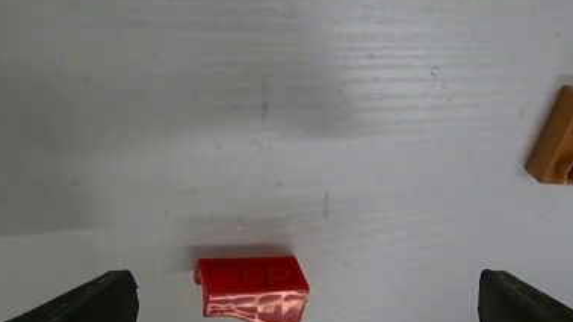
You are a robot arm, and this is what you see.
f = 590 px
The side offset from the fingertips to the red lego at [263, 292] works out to 13 millimeters to the left.
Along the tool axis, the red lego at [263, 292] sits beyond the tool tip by 13 millimeters.
